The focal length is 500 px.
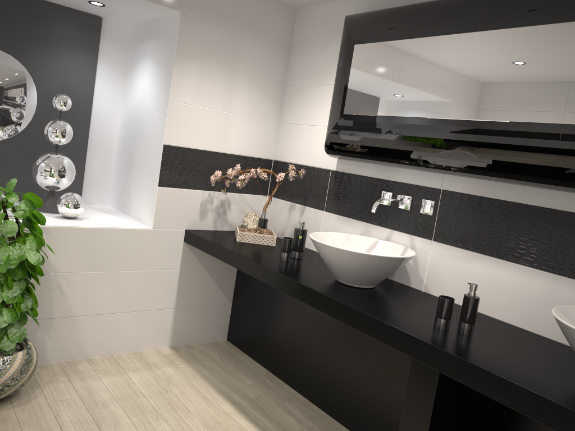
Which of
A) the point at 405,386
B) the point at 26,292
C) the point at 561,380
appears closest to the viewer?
the point at 561,380

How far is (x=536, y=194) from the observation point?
88.1 inches

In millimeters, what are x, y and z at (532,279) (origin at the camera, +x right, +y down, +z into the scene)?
(1096, 359, 2230)

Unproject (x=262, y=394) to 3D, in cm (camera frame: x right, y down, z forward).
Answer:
(-15, 119, 302)

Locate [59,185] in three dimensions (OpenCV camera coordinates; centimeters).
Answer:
(-149, -9, 325)

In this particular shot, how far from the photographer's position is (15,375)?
2460 mm

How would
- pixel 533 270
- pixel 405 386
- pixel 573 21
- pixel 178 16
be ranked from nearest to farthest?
pixel 573 21
pixel 533 270
pixel 405 386
pixel 178 16

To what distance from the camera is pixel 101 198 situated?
3.88 meters

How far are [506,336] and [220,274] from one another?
211cm

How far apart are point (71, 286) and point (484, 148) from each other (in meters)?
2.44

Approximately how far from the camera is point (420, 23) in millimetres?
2486

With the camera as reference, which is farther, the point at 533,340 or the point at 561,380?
the point at 533,340

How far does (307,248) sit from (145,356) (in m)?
1.29

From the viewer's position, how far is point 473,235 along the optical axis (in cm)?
247

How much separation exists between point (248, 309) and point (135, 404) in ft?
3.57

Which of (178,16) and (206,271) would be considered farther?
(206,271)

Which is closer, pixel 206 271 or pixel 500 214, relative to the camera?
pixel 500 214

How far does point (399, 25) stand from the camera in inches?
102

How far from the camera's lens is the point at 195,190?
3415 mm

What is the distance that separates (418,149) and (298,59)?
149cm

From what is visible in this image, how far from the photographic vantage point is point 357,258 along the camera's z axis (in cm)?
237

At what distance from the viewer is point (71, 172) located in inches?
129

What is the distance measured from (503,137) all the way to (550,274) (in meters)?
0.64
